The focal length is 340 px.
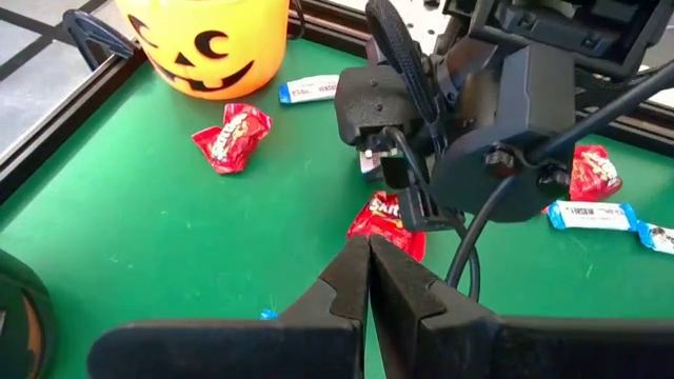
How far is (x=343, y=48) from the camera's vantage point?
0.459 metres

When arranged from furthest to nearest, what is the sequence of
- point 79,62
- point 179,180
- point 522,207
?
point 79,62 > point 179,180 > point 522,207

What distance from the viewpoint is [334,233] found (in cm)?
32.9

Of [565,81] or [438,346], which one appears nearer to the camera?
[438,346]

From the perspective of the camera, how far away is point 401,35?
0.620 ft

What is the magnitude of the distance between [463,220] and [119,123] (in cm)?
36.4

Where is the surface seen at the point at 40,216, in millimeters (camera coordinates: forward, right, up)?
(309, -273, -22)

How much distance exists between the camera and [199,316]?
28.1cm

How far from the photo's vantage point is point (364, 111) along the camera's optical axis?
23.3 cm

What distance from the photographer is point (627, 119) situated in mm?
431

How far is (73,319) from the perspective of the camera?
271 millimetres

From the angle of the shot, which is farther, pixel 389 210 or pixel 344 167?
pixel 344 167

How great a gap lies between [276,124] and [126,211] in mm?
174

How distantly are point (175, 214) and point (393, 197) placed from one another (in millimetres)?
211

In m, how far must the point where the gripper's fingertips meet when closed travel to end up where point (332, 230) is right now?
0.223

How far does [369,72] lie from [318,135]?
14.6 cm

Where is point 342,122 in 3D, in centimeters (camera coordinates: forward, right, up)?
(23.7, 0.2, 4.8)

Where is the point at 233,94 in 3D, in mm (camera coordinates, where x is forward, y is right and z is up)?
(379, -118, 109)

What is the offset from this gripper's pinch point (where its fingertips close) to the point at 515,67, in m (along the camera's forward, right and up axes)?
(0.050, 0.073, 0.078)

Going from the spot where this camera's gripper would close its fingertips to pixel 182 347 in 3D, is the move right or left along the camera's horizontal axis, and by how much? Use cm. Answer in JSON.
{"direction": "left", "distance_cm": 2.6}

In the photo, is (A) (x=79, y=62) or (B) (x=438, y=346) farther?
(A) (x=79, y=62)

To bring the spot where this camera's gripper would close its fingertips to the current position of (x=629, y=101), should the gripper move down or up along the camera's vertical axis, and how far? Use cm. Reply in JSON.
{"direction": "up", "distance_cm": 5.5}

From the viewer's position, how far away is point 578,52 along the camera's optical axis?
0.532 feet

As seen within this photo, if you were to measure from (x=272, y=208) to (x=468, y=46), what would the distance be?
22.3 cm

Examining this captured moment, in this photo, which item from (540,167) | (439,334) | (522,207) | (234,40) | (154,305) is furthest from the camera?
(234,40)

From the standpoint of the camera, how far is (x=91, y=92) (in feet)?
1.198

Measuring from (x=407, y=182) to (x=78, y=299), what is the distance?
0.287 meters
